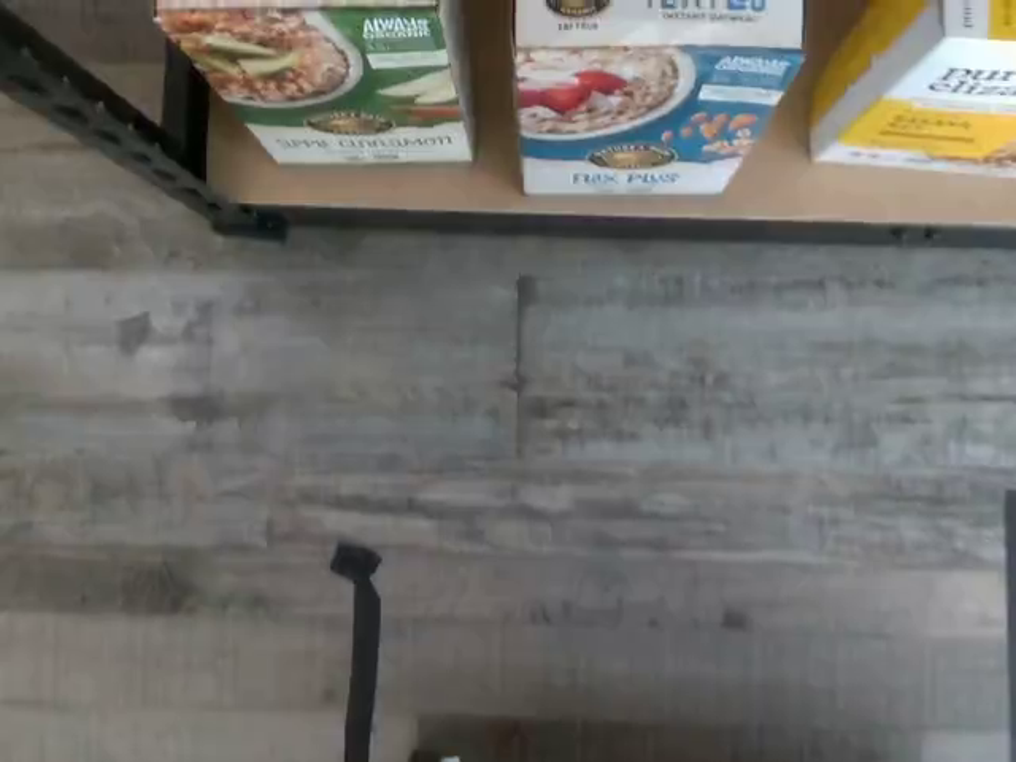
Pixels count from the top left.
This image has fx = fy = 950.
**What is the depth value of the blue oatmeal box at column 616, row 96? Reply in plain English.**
Somewhere near 45.7cm.

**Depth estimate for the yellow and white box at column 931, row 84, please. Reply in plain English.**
Roughly 46.2cm.

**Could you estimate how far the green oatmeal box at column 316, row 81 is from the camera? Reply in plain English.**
The green oatmeal box at column 316, row 81 sits about 47.7cm away.

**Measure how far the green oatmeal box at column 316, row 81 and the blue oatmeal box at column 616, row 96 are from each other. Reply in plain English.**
Roughly 14.9cm in a straight line.

